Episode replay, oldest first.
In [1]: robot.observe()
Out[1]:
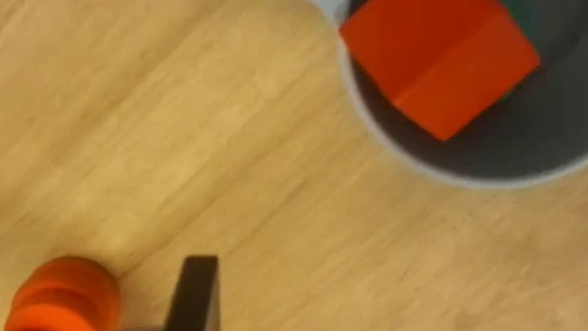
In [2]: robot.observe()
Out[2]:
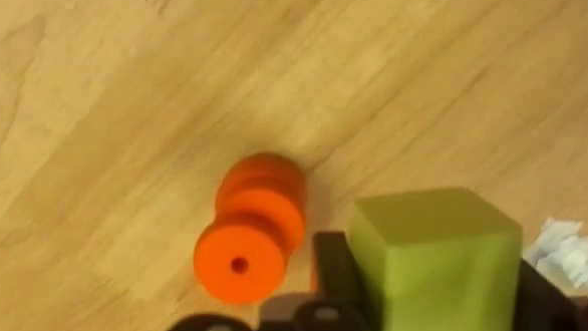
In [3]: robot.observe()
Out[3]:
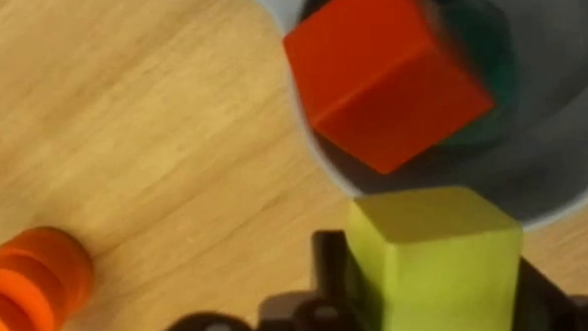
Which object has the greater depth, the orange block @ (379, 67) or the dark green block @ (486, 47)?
the dark green block
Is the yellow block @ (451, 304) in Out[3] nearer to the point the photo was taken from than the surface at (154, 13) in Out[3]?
yes
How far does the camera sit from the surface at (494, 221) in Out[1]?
10.8 inches
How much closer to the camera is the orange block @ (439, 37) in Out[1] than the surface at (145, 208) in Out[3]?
4.0 inches
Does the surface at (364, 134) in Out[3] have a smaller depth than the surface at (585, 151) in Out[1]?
yes
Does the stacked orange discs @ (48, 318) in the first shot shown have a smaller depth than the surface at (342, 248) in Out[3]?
no
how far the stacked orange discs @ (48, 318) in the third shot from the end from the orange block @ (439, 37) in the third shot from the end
6.6 inches
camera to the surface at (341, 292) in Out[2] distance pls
5.4 inches
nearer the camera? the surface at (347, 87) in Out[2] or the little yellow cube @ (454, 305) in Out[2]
the little yellow cube @ (454, 305) in Out[2]
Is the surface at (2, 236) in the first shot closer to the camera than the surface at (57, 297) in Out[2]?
yes
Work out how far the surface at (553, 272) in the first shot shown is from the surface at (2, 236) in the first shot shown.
8.3 inches
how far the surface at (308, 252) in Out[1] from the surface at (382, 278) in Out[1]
1.2 inches
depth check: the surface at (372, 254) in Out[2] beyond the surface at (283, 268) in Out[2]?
no
